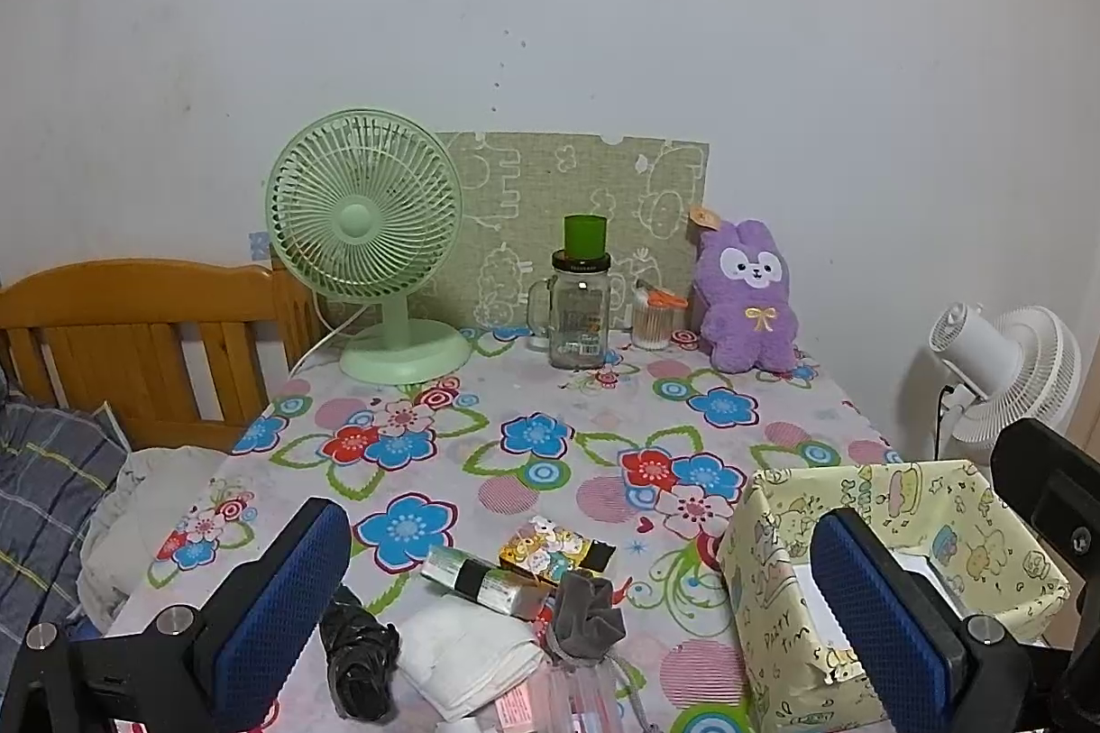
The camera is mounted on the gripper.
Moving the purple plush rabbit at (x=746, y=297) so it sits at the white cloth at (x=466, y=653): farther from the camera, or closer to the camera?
Closer
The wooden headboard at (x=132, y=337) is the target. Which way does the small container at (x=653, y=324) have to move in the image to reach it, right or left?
Left
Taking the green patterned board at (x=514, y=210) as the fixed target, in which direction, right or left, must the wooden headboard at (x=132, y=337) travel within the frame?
Right
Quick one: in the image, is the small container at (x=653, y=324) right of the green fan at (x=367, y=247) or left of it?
Right
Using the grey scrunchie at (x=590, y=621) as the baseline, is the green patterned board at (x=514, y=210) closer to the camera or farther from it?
Farther
